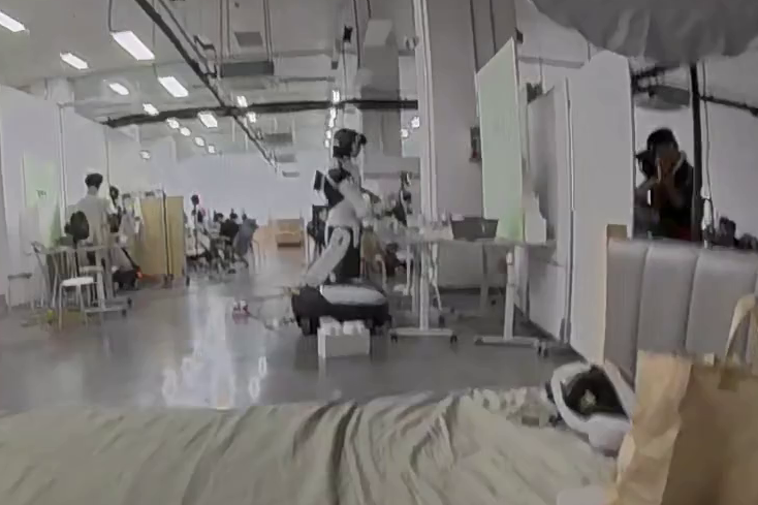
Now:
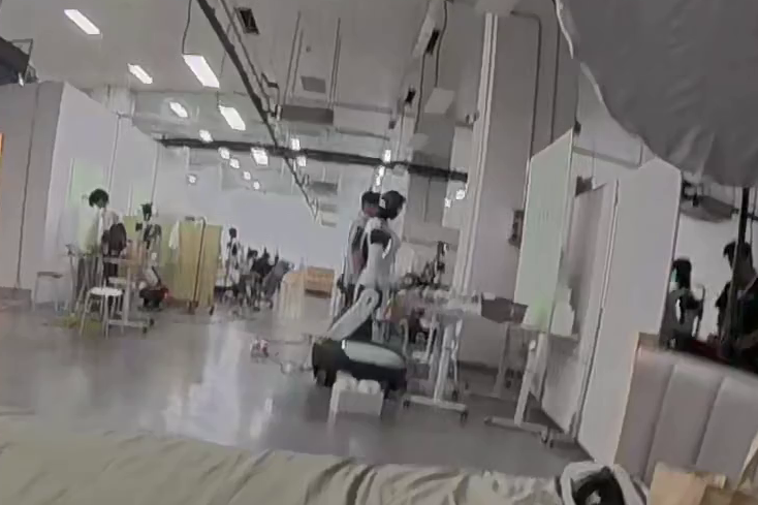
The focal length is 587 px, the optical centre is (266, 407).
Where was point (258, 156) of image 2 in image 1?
[207, 120]
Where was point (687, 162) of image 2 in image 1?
[627, 46]
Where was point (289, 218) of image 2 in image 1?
[249, 175]
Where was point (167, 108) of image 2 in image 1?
[107, 90]
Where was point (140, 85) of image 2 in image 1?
[76, 71]
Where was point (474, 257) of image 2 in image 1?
[438, 182]
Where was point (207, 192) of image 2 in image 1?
[163, 165]
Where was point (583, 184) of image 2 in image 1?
[534, 90]
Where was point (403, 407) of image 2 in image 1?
[390, 341]
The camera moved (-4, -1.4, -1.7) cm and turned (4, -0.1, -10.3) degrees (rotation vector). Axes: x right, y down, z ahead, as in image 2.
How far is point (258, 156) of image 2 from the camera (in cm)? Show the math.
In image 1: (207, 120)
Lens distortion: too large to triangulate
Estimated depth: about 723.1 cm
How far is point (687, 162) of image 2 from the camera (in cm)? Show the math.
In image 1: (627, 46)
Lens distortion: too large to triangulate
Estimated depth: about 105.7 cm
